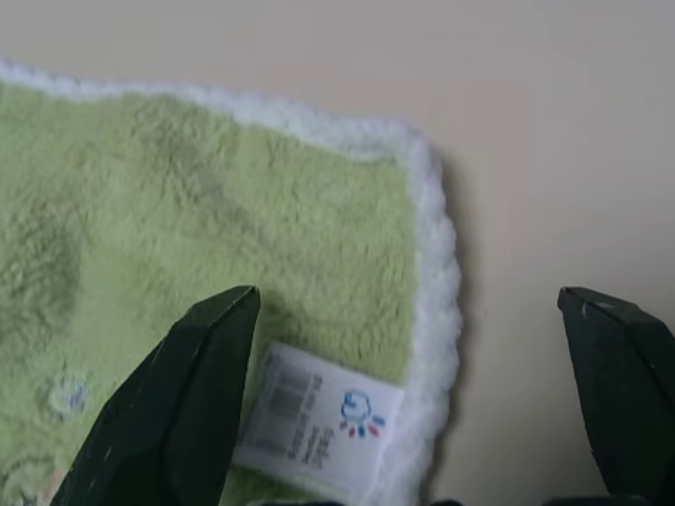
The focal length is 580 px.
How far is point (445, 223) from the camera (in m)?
0.141
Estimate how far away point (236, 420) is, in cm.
10.9
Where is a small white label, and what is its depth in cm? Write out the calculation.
Pixel: (319, 420)
Edges: (255, 402), (385, 450)
Size in pixels = sqrt((385 - 255)^2 + (450 - 402)^2) = 139 px
Physical size: about 3.2 cm
Distance = focal length * physical size / size in pixels = 580 * 3.2 / 139 = 13.4 cm
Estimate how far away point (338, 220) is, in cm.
15.0
